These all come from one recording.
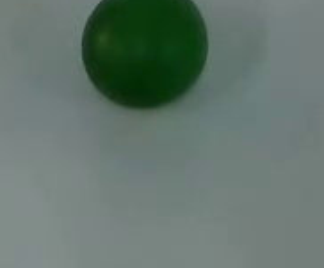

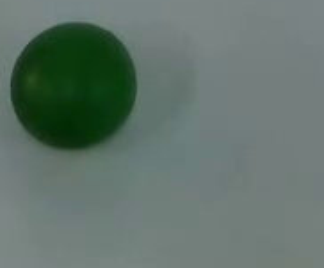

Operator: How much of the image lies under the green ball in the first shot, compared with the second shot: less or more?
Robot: more
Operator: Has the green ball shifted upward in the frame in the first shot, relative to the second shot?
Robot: yes
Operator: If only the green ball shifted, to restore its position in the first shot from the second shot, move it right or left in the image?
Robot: right
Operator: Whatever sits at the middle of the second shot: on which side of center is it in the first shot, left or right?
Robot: right
